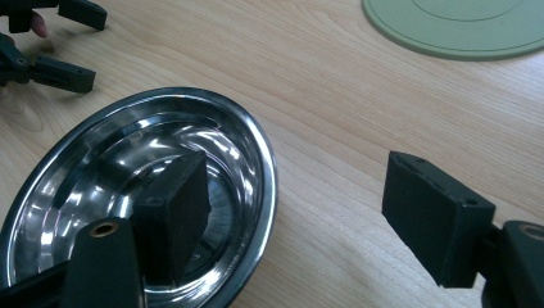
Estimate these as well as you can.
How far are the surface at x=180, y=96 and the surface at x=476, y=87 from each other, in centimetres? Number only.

19.4

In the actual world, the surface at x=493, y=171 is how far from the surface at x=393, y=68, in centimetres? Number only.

9.6

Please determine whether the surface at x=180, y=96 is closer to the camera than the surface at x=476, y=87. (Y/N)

Y

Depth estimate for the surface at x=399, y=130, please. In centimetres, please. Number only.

18.0

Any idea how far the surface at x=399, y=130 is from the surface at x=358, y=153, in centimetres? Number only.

3.2

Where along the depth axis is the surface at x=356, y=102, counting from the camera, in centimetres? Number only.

19.7

